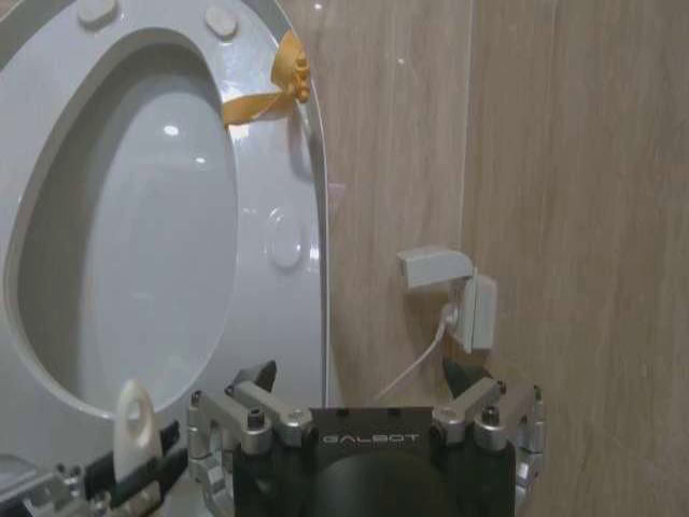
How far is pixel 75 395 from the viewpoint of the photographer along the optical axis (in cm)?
33.8

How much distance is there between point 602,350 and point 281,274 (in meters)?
0.34

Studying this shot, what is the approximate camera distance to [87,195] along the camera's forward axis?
361mm

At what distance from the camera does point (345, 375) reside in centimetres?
68.5

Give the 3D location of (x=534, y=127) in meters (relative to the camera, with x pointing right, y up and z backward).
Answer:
(0.263, 0.145, -0.486)

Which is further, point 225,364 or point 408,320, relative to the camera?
point 408,320

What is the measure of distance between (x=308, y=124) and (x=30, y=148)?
26.1 cm

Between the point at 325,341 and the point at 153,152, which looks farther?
the point at 153,152

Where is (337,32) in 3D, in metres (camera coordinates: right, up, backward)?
(-0.020, 0.303, -0.600)

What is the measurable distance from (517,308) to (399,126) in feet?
1.05

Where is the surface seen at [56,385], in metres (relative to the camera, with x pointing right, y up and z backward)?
(-0.261, -0.081, -0.304)

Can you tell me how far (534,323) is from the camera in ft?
1.54

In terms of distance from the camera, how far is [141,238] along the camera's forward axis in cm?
37.1

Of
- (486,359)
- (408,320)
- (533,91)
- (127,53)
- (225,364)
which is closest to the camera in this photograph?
(225,364)

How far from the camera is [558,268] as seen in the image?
428 mm

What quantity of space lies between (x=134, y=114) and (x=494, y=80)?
1.798ft

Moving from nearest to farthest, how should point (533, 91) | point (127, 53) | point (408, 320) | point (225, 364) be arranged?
point (225, 364), point (127, 53), point (533, 91), point (408, 320)

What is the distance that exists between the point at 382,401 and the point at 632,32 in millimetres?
559

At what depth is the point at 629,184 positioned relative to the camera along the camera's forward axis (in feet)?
1.10

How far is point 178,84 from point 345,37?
321 mm

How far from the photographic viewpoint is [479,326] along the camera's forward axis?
571mm

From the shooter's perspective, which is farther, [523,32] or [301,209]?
[523,32]

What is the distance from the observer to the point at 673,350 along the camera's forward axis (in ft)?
0.94
